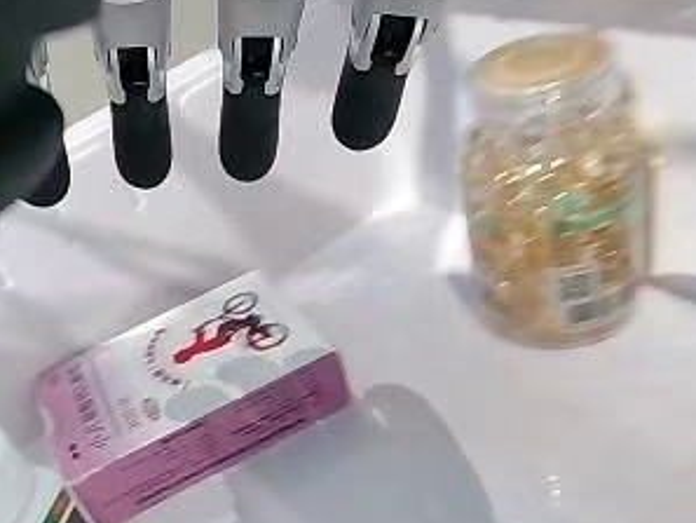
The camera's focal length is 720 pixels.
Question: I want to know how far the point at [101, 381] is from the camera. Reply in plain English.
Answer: The range from the camera to the point at [101, 381] is 240 mm.

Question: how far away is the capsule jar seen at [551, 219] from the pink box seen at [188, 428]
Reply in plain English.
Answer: The distance of the pink box seen at [188, 428] from the capsule jar seen at [551, 219] is about 125 mm.

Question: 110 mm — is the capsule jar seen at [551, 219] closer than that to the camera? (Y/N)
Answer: N

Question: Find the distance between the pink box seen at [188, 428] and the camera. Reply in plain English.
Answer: The pink box seen at [188, 428] has a depth from the camera of 219 mm.

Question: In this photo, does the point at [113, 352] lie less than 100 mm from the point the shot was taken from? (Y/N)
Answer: N

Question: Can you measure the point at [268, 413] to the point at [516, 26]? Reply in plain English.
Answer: The point at [516, 26] lies at a distance from the point at [268, 413] of about 139 mm.

